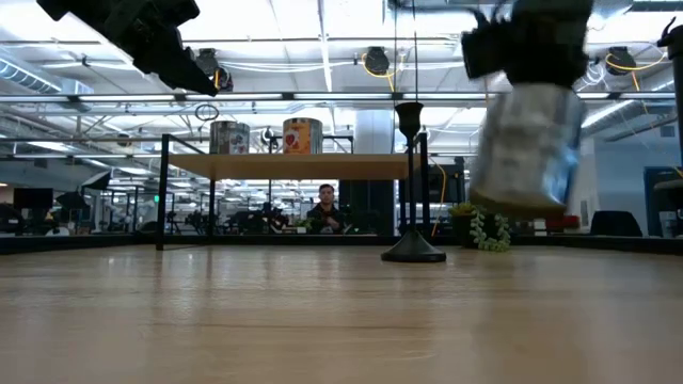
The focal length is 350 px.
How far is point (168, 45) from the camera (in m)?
0.41
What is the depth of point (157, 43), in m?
0.39
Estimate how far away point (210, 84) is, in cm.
43.2
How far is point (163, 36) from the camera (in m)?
0.40
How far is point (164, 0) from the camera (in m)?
0.42
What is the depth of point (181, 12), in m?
0.45
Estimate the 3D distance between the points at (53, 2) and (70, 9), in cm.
2.0
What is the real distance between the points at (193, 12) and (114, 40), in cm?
14.6
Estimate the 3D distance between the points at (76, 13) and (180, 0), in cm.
12.4
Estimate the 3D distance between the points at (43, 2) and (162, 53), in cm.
14.2
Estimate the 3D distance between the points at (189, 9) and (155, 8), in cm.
9.3
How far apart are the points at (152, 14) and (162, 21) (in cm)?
3.0
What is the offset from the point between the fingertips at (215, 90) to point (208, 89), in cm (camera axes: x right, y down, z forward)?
-0.2, 0.3, -1.6
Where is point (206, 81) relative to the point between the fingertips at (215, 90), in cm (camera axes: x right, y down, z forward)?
-0.4, -0.5, -1.9
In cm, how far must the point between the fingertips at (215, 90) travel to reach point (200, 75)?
2.7
